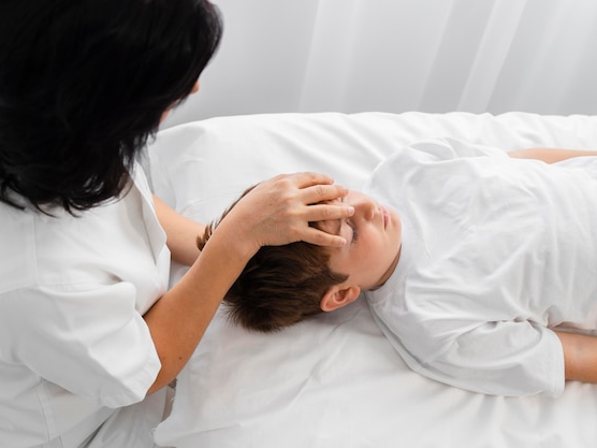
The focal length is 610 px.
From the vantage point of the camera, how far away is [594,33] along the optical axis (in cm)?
209

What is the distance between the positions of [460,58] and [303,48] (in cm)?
55

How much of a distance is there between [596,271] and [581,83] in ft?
4.32

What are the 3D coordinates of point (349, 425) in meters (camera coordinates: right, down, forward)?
(0.09, 0.34, 1.04)

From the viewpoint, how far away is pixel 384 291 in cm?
119

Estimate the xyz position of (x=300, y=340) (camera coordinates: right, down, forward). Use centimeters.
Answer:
(0, 22, 116)

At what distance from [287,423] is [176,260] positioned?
44 centimetres

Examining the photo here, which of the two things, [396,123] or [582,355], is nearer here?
[582,355]

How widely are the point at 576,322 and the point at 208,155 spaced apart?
2.83ft

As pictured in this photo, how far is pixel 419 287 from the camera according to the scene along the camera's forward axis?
45.2 inches

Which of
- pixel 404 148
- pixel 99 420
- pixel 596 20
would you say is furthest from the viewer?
pixel 596 20

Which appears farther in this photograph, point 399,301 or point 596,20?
point 596,20

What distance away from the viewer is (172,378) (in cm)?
103

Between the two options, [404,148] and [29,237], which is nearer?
[29,237]

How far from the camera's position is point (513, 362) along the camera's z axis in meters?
1.05

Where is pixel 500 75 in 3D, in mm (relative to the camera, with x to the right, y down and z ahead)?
(715, -524, 2169)

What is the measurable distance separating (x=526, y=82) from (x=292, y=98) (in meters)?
0.83

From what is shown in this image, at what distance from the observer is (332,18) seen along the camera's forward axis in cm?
190

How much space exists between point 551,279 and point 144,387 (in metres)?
0.75

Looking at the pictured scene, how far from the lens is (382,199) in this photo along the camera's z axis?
1342 millimetres

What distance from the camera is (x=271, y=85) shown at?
2.11m

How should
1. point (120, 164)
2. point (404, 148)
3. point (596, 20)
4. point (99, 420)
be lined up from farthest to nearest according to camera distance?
point (596, 20)
point (404, 148)
point (99, 420)
point (120, 164)

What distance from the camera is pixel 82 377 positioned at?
33.9 inches
